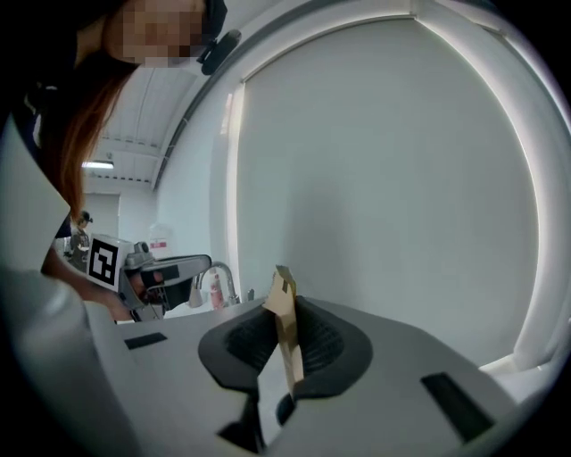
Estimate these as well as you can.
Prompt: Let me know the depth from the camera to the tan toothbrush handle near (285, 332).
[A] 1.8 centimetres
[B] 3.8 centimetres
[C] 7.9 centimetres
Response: C

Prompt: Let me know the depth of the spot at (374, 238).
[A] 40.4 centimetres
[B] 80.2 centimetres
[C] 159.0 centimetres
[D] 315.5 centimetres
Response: A

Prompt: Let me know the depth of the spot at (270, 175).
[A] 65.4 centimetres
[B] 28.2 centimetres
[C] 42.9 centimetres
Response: A

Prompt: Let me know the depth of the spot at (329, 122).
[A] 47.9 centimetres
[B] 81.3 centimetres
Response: A

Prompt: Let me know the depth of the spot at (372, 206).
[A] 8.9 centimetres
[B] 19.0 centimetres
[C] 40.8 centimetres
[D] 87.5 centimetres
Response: C

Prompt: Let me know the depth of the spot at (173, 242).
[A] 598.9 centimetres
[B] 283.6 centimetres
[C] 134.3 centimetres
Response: C

